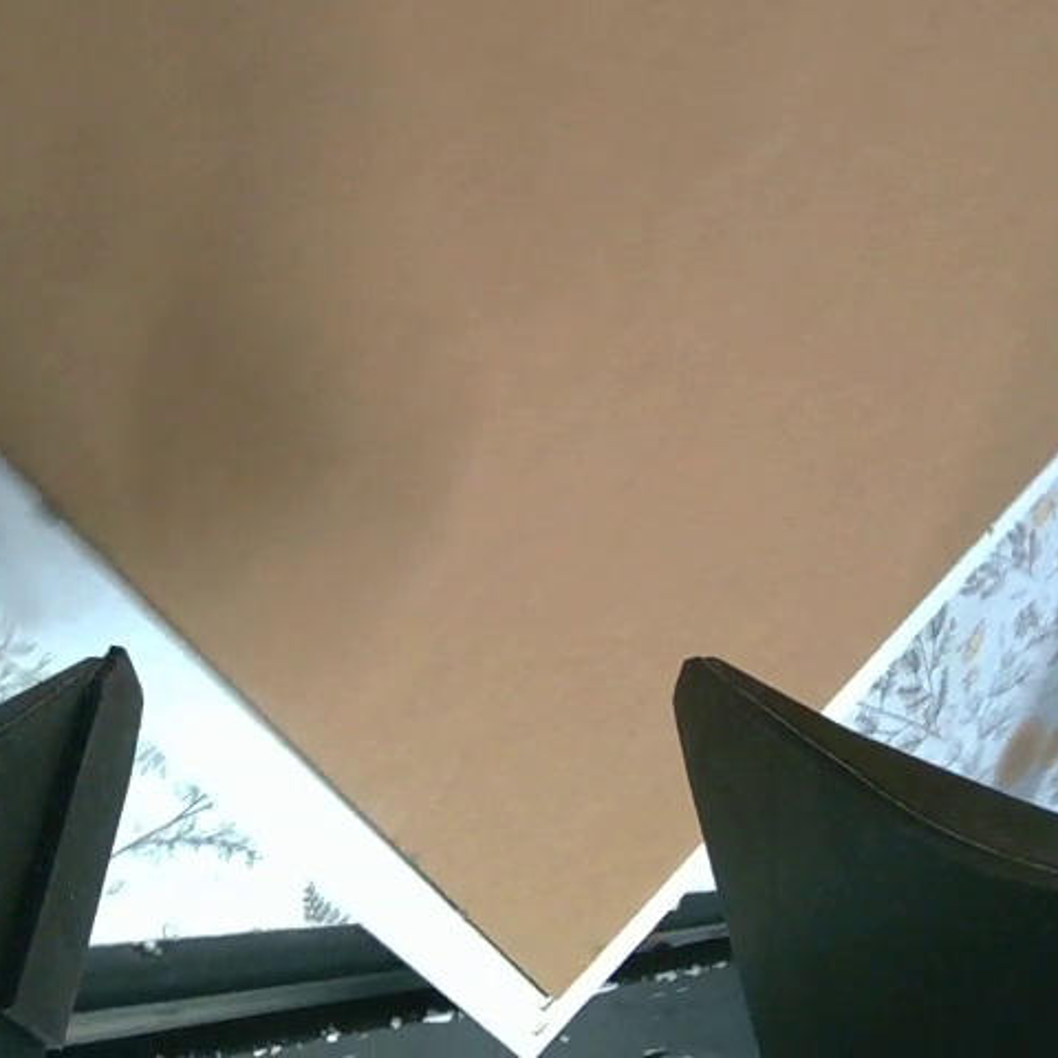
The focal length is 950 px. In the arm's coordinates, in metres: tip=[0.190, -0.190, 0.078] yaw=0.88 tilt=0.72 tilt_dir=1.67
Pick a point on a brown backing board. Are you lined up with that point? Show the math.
Brown backing board: pixel (532, 336)
Spot straight below the gripper: (271, 550)
Offset right in the image ~ 0.058 m
Offset up in the image ~ 0.039 m
Image right, in the arm's axes = (cos(yaw), sin(yaw)) = (cos(0.88), sin(0.88)) = (0.637, 0.771)
Image up, in the arm's axes = (-sin(yaw), cos(yaw)) = (-0.771, 0.637)
Move = offset right * image right + offset up * image up = 0.058 * (0.637, 0.771) + 0.039 * (-0.771, 0.637) = (0.007, 0.070) m
New position = tip + move = (0.190, -0.190) + (0.007, 0.070) = (0.197, -0.120) m
Distance to move = sqrt(0.007**2 + 0.070**2) = 0.070 m
Lined up (within 0.02 m)? 0.070 >= 0.02, so no
